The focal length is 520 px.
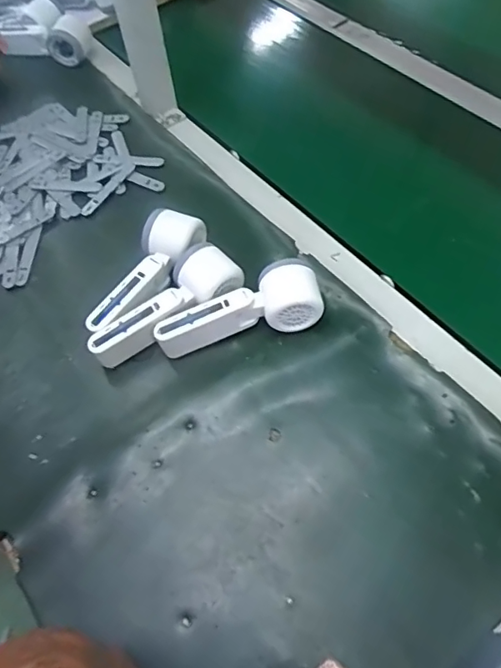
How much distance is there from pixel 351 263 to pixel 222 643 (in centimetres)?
38.6

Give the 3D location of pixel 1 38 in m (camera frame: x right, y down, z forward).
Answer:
(-0.388, -0.459, 0.779)

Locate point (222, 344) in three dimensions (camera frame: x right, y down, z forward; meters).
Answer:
(-0.028, 0.011, 0.530)

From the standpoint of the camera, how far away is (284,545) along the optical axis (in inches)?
17.11

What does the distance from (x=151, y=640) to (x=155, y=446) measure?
0.152 m

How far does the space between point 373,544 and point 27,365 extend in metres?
0.365

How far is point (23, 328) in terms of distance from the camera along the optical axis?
54.6cm

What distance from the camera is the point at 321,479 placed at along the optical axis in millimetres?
461

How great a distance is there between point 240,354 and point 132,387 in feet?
0.368

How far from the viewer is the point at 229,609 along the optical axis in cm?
41.3

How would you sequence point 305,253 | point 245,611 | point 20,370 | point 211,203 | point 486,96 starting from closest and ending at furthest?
point 245,611 < point 20,370 < point 305,253 < point 211,203 < point 486,96

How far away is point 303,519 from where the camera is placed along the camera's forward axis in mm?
446

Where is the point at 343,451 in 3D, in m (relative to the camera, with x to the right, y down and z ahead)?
(0.085, 0.106, 0.473)

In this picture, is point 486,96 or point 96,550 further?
point 486,96

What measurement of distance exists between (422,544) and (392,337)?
19.2 centimetres

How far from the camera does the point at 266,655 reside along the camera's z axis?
15.69 inches

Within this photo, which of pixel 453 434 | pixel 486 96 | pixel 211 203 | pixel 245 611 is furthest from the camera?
pixel 486 96

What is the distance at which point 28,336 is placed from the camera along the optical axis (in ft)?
1.770

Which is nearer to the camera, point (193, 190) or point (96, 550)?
point (96, 550)

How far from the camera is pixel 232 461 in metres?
0.469

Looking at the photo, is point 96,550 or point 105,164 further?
point 105,164

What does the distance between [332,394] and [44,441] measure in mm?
277

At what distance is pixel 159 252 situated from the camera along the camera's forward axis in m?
0.553
